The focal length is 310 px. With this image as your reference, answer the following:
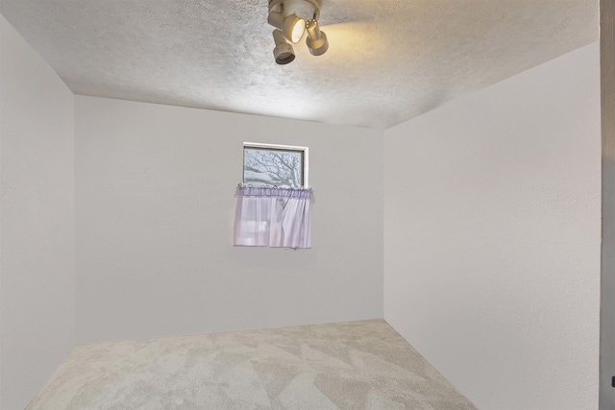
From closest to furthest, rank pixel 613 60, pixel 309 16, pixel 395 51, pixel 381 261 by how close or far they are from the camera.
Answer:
1. pixel 613 60
2. pixel 309 16
3. pixel 395 51
4. pixel 381 261

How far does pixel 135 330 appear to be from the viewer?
277 centimetres

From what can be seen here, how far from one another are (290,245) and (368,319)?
4.05 ft

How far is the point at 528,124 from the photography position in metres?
1.71

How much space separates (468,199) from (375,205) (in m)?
1.43

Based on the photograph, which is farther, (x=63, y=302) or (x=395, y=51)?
(x=63, y=302)

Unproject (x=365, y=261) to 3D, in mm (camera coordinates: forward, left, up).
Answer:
(3469, -655, -638)

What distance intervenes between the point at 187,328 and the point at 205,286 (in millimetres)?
414

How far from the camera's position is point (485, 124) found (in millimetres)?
1979

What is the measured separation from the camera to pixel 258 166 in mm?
3246

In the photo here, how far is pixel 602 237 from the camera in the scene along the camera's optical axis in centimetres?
50

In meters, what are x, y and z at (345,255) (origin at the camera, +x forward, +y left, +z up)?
(3.43, -0.42, -0.57)

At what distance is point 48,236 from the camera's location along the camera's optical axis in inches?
83.2

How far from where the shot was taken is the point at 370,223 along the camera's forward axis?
3488 mm

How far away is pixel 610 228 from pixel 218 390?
226cm

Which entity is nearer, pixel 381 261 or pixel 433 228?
pixel 433 228

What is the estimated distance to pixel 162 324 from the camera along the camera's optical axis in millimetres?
2838

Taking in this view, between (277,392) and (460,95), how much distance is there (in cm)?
258

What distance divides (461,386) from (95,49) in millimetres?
3188

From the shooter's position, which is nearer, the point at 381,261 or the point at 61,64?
the point at 61,64

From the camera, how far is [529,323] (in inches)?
66.1

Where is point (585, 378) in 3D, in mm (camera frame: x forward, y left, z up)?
(1424, -1286, -804)

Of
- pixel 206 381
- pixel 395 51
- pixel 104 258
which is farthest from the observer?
pixel 104 258
